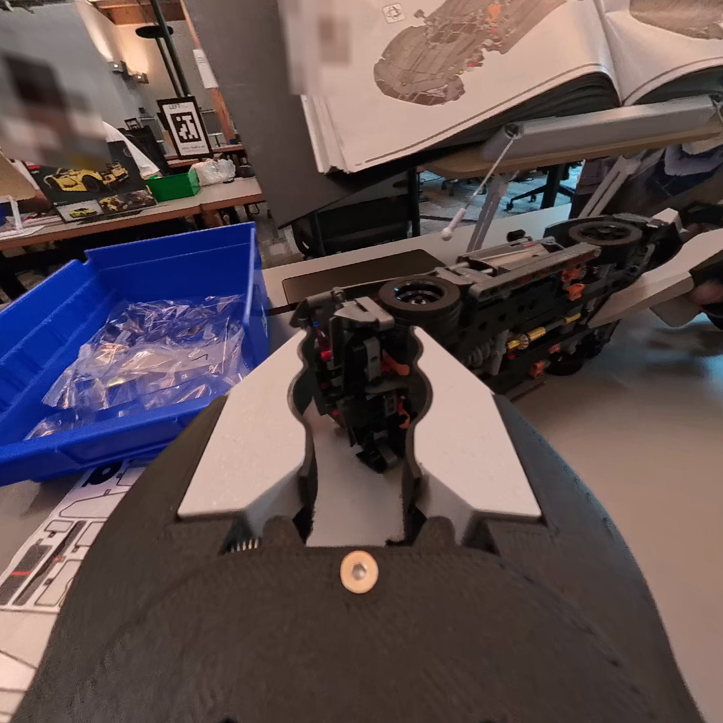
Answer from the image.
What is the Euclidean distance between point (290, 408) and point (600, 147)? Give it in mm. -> About 356 millimeters, straight-line.
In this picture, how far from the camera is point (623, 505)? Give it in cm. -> 19 centimeters.
